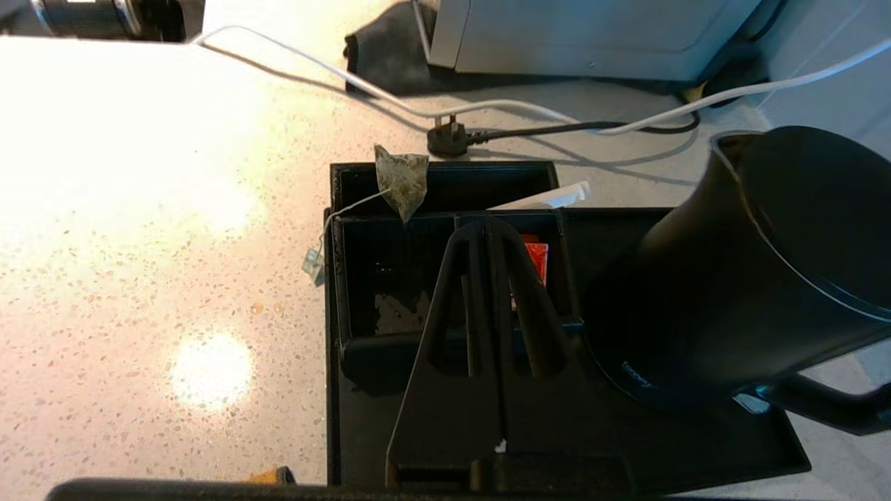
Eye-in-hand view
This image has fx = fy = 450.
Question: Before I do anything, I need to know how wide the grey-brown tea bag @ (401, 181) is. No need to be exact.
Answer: about 3cm

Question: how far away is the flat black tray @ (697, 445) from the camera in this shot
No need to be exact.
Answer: about 34cm

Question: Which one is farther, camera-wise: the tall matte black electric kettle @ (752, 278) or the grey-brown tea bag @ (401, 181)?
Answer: the grey-brown tea bag

